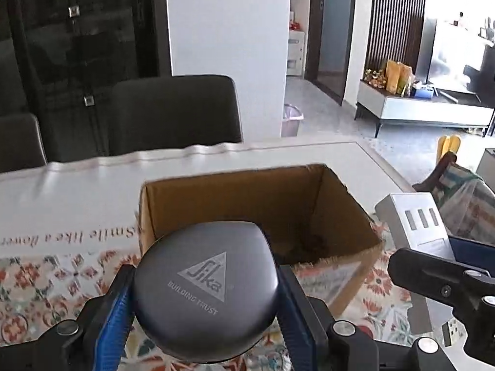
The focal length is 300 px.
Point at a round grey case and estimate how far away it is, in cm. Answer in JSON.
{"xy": [204, 289], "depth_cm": 9.8}
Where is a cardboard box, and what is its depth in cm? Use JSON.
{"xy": [315, 227], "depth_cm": 41.5}
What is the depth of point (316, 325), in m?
0.080
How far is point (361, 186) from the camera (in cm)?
57.5
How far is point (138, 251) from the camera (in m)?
0.467
